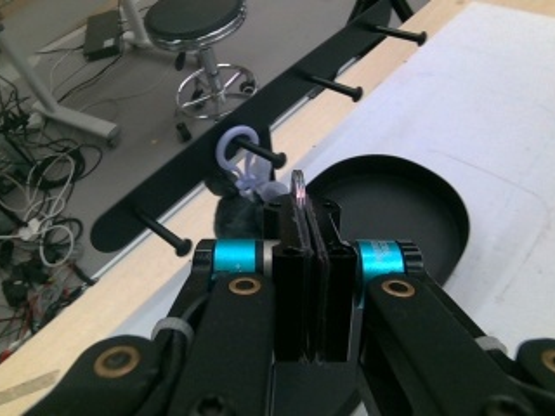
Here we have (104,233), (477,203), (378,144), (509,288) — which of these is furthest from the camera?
(378,144)

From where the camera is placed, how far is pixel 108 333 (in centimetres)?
36.3

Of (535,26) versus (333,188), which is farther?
(535,26)

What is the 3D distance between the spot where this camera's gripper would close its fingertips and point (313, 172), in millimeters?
322

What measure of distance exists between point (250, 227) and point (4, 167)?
1.488m

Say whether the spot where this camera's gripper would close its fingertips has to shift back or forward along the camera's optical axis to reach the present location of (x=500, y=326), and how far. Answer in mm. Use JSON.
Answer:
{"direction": "forward", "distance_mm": 196}

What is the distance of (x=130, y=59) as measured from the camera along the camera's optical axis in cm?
186.0

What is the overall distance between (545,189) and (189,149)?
361mm

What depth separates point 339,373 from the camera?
0.300 meters

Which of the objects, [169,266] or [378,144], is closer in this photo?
[169,266]

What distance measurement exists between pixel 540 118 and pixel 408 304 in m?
0.477

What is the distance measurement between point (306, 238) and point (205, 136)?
12.8 cm

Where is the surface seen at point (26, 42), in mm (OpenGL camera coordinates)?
(-950, 628, -1376)

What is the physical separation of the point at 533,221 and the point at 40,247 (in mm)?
1338

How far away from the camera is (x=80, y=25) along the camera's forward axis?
2.123 meters

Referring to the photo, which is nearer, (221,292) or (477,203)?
(221,292)

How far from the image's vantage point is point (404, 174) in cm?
39.8

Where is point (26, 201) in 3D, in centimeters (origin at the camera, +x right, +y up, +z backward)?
(-92.8, 2.2, -134.8)

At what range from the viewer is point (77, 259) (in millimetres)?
1192

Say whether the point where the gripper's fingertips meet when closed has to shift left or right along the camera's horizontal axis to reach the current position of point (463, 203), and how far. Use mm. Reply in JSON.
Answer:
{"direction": "right", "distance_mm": 164}

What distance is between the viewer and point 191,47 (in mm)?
1072

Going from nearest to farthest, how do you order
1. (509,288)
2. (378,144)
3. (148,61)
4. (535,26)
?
(509,288)
(378,144)
(535,26)
(148,61)

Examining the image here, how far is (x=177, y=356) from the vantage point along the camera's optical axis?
0.197 ft

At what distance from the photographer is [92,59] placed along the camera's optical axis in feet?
6.240

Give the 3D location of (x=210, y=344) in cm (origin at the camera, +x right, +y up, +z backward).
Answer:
(-1.0, -2.1, -5.7)

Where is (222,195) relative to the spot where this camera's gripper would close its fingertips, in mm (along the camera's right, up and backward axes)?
(-42, 16, -138)

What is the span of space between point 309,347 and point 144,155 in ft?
4.805
